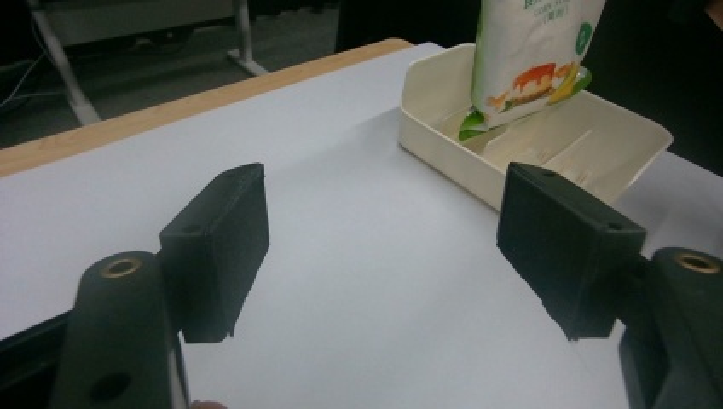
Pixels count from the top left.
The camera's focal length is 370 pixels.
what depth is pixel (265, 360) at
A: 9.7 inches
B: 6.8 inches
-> A: 9.7 inches
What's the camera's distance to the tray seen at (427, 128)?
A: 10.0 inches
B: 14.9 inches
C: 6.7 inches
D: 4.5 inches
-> B: 14.9 inches
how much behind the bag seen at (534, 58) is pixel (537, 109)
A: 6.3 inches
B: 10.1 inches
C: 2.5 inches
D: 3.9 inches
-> C: 2.5 inches
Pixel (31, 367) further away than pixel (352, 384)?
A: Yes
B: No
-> B: No
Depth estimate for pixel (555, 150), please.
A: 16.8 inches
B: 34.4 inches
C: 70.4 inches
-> A: 16.8 inches
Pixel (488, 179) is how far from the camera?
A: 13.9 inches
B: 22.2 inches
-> A: 13.9 inches
